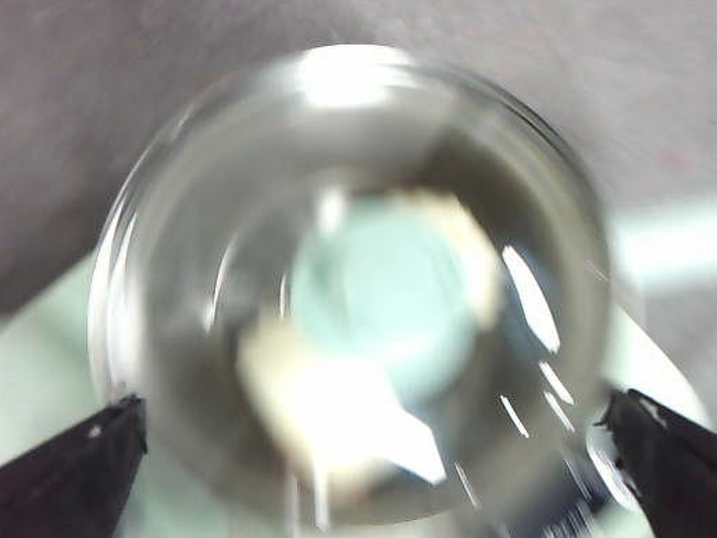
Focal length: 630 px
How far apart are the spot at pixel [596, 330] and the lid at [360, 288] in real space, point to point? roughly 88 mm
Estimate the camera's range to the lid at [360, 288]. It's about 161 mm away.
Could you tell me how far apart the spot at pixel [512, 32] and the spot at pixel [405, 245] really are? ~246 mm
